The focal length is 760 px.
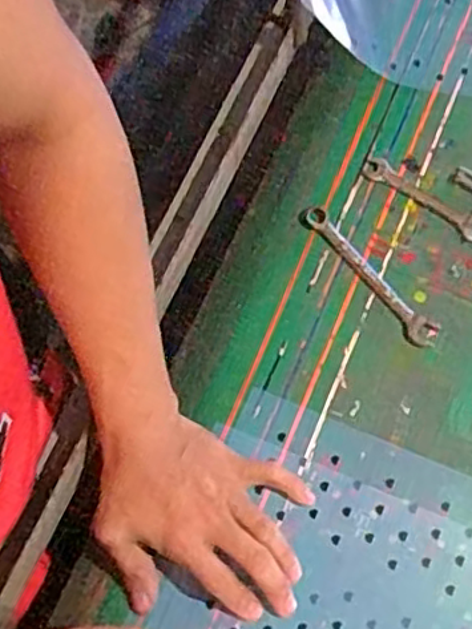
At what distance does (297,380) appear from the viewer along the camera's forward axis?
1.926ft

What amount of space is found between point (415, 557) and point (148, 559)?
7.43 inches

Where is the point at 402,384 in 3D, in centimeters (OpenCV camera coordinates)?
(12.8, 5.4, 58.2)

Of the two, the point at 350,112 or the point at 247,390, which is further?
the point at 350,112

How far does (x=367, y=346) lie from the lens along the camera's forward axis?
594 millimetres

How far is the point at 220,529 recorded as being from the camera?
509 millimetres

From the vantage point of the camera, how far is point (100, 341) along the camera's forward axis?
495 mm

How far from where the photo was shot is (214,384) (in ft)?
1.945

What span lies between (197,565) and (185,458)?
0.073 m

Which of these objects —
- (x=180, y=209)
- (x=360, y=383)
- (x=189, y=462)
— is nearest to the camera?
(x=189, y=462)

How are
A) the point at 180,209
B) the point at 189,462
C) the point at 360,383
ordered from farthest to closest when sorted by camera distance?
the point at 180,209, the point at 360,383, the point at 189,462

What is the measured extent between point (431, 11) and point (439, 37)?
3.1cm

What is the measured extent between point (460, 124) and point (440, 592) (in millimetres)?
390

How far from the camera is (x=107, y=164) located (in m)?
0.437

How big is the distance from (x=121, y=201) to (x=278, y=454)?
0.225 metres

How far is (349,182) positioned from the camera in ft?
2.117

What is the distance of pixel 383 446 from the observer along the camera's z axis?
0.565 metres

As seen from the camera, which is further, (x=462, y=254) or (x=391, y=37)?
(x=391, y=37)

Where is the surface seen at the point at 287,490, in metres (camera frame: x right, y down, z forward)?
(0.038, 0.127, 0.547)

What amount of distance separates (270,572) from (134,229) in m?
0.244

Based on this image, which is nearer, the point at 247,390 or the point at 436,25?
the point at 247,390

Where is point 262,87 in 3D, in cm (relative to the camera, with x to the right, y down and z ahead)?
(2.4, -19.9, 67.3)

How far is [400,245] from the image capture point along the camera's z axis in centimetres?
62.5
